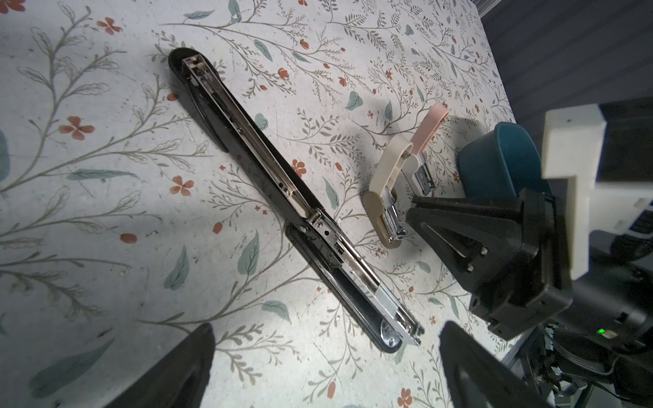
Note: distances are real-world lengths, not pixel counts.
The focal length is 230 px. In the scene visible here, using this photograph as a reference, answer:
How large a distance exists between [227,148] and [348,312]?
16.6 cm

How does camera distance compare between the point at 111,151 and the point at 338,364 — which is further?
the point at 338,364

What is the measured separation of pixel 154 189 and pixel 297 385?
0.542 ft

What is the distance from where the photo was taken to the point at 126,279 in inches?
5.29

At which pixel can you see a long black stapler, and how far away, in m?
(282, 197), 0.173 m

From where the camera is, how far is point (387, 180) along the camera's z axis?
215 millimetres

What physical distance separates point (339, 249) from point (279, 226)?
0.172 feet

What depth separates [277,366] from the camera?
0.167 meters

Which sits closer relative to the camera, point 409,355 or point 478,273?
point 478,273

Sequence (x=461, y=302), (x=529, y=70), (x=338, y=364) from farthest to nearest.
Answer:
(x=529, y=70) > (x=461, y=302) > (x=338, y=364)

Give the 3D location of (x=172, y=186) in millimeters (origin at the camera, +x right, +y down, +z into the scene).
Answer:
(-106, -11, 157)

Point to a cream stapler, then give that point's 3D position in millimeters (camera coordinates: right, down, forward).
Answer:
(388, 169), at (56, -29, 208)

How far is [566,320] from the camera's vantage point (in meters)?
0.157

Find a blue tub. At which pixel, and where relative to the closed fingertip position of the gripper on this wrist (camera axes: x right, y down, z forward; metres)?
(502, 162), offset (0.238, -0.103, 0.216)

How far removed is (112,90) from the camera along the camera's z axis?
0.152 m

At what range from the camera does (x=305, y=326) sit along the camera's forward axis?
184mm

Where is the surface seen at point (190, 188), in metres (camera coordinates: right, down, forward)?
(-0.097, -0.010, 0.163)

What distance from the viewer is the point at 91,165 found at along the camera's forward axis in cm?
13.7

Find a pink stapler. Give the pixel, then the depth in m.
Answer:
[429, 130], 0.251 m

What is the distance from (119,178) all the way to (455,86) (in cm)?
51.9

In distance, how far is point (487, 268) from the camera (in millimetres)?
171
